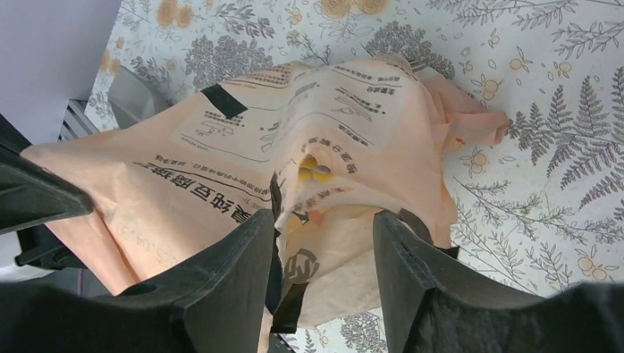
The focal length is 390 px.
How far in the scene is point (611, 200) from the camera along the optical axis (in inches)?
10.32

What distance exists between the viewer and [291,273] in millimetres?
184

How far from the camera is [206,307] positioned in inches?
2.71

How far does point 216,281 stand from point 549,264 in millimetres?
287

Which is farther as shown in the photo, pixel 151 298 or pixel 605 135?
pixel 605 135

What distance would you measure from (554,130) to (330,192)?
7.96 inches

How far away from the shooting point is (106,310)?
43mm

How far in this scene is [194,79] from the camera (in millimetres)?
505

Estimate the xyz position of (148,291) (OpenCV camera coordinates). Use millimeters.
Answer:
(-30, 21, 72)

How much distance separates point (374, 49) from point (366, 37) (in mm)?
15

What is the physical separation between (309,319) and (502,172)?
0.202m

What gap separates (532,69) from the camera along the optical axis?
289mm

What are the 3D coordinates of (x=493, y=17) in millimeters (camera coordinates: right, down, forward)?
(147, -129, 305)

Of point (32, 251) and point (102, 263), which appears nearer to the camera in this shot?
point (102, 263)

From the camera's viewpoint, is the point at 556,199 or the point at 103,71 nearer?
the point at 556,199

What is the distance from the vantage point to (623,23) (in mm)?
257

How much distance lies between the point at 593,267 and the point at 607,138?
0.092m

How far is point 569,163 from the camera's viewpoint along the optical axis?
27.5 cm

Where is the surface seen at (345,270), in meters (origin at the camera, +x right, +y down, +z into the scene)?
(0.016, 0.044, 0.183)

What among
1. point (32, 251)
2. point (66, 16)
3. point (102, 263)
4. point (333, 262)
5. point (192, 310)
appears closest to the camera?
point (192, 310)

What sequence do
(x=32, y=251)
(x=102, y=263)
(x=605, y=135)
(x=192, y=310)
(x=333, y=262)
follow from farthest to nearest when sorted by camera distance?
1. (x=32, y=251)
2. (x=605, y=135)
3. (x=102, y=263)
4. (x=333, y=262)
5. (x=192, y=310)

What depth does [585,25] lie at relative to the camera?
27.0 centimetres

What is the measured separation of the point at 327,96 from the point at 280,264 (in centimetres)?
10.2
